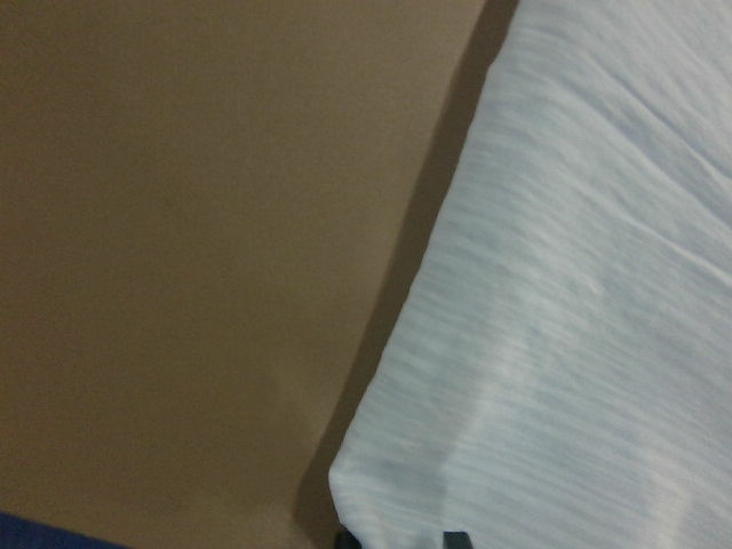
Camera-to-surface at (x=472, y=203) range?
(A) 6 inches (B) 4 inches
(A)

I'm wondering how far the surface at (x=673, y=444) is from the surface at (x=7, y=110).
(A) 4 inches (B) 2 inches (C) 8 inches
(C)

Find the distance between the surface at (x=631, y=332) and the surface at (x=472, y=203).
3 inches

